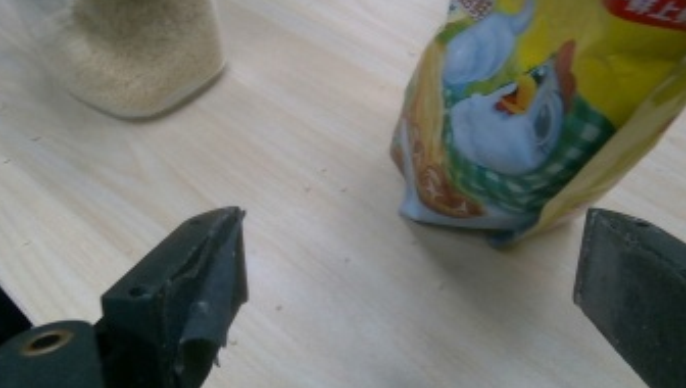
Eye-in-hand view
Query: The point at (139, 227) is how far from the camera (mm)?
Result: About 185 mm.
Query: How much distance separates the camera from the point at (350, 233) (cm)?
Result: Close to 18.2 cm.
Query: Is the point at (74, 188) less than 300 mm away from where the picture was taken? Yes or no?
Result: yes
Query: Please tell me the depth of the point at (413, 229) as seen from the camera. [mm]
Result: The camera is 182 mm from the point at (413, 229).
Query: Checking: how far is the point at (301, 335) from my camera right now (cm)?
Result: The depth is 15.5 cm.
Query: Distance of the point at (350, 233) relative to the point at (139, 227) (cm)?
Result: About 8.6 cm.
